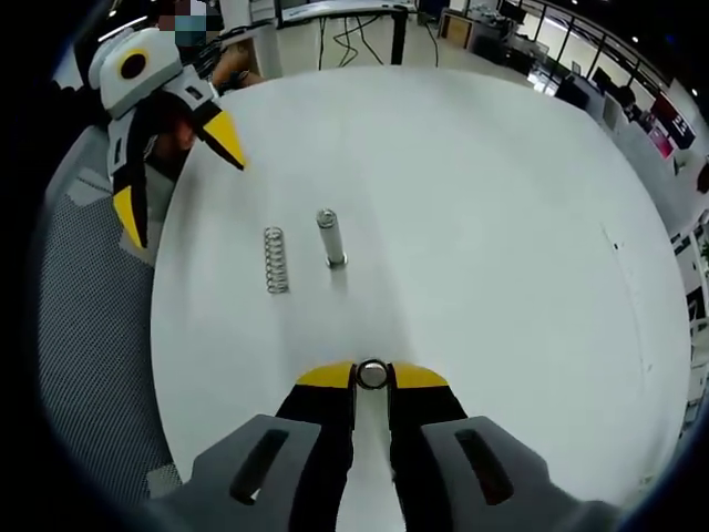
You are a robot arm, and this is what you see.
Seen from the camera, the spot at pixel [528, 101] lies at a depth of 35 cm.
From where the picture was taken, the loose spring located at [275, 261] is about 18 cm away.
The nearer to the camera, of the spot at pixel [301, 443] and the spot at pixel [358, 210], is the spot at pixel [301, 443].
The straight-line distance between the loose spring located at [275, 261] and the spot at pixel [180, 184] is 20 cm.
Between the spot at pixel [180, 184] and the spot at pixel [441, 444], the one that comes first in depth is the spot at pixel [441, 444].
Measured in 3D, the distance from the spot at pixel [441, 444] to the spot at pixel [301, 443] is 4 cm.
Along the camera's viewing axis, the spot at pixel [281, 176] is 22 cm out.
